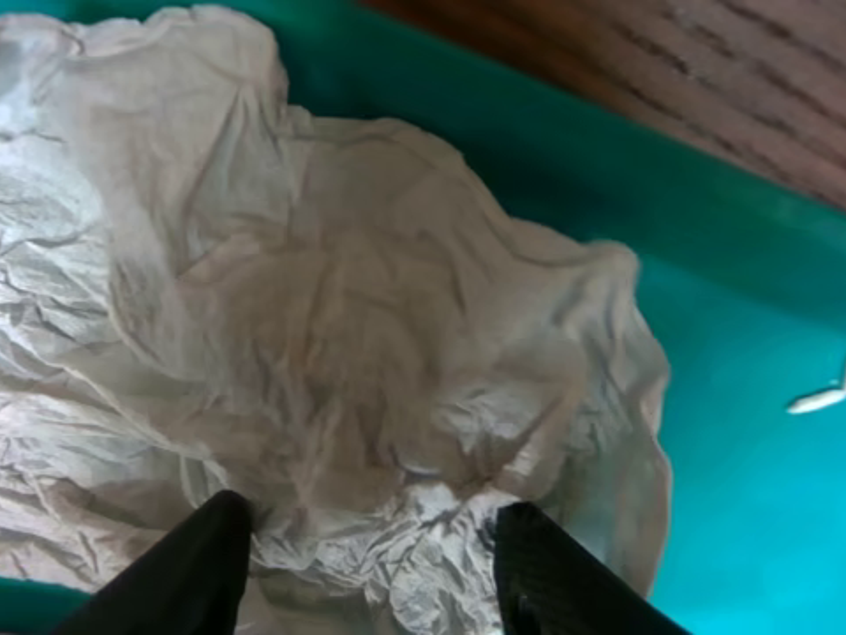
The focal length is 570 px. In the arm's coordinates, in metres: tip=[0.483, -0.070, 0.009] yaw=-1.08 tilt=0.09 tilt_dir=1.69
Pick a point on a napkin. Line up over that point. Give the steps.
Napkin: at (302, 302)
Spot straight below the gripper: (368, 522)
Error right in the image ≈ -0.010 m
Error up in the image ≈ 0.039 m
Image right, in the arm's axes = (cos(yaw), sin(yaw)) = (cos(-1.08), sin(-1.08)) = (0.471, -0.882)
Image up, in the arm's axes = (-sin(yaw), cos(yaw)) = (0.882, 0.471)
Move = error right × image right + error up × image up = -0.010 × (0.471, -0.882) + 0.039 × (0.882, 0.471) = (0.030, 0.027) m
New position = tip + move = (0.483, -0.070) + (0.030, 0.027) = (0.513, -0.043) m
Distance to move = √(0.030² + 0.027²) = 0.040 m
Lined up before moving (within 0.02 m)? 0.040 ≥ 0.02, so no
